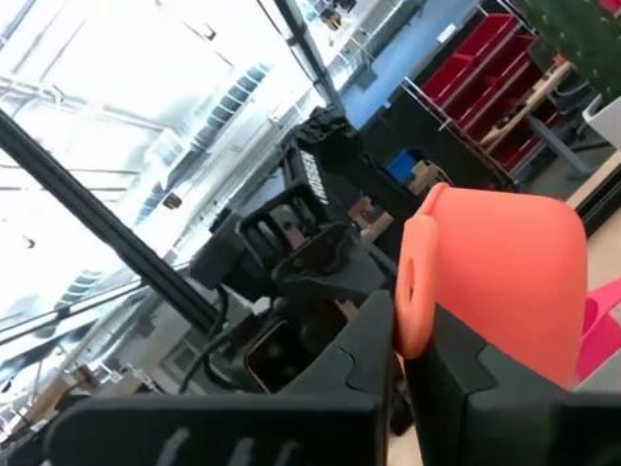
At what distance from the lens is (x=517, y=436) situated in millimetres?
42

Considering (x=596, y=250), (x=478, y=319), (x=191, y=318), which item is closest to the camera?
(x=478, y=319)

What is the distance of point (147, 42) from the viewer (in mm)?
3463

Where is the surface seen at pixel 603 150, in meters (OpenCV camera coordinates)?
(2.200, -0.623, 2.986)

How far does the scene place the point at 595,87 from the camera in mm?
499

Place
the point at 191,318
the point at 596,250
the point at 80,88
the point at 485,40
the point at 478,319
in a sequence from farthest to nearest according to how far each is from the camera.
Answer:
1. the point at 485,40
2. the point at 80,88
3. the point at 191,318
4. the point at 596,250
5. the point at 478,319

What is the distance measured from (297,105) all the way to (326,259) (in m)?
4.70

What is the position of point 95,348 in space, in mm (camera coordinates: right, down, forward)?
(-2304, 1246, 4783)

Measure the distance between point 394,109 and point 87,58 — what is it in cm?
255.5

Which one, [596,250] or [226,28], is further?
[226,28]

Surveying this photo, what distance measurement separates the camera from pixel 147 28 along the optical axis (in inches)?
132.49

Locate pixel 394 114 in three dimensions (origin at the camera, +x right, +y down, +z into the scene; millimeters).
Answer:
(813, -1135, 4032)

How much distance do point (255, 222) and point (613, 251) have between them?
473mm

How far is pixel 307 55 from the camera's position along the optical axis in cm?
348.4

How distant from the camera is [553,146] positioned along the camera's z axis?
2.98 meters

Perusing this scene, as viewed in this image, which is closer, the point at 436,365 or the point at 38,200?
the point at 436,365

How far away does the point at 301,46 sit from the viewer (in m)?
3.29

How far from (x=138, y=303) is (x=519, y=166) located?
13.697 ft

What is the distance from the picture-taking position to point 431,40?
4.11 m

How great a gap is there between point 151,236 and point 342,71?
2.71 metres

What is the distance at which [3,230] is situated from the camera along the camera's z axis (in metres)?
3.74

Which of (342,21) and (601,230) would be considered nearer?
(601,230)

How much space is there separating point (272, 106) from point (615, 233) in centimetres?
444.5
